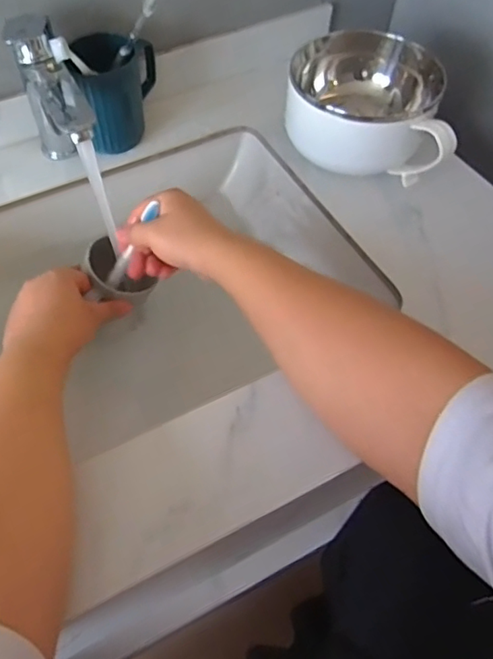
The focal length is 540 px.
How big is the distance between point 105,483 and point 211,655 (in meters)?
0.74

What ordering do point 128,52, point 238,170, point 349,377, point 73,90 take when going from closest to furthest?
point 349,377 → point 73,90 → point 128,52 → point 238,170

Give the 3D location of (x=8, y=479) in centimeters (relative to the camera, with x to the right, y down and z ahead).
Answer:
(-15.2, 9.4, 34.4)

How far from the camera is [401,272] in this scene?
524 mm

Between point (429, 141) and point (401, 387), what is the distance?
28.9 centimetres

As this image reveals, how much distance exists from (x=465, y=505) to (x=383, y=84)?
0.44 m

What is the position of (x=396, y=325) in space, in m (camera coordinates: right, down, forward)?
(0.107, -0.006, 0.407)

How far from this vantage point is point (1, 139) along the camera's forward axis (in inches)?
22.59

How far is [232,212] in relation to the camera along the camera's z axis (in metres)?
0.68

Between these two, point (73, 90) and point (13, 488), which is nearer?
point (13, 488)

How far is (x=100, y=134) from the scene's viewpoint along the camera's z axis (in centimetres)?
56.2

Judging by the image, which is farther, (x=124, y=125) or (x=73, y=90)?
(x=124, y=125)

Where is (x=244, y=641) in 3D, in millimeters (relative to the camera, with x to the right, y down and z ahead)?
(-11, 524, 1010)

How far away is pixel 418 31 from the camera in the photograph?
29.09 inches

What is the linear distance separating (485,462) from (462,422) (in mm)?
27

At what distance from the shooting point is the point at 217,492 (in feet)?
1.35

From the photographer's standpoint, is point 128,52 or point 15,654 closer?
point 15,654

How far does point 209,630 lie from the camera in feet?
3.31

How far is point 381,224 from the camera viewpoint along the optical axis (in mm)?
555

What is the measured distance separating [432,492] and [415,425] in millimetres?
41

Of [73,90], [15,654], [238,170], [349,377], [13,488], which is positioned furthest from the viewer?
[238,170]

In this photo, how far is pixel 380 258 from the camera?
536mm

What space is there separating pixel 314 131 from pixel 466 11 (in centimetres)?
33.2
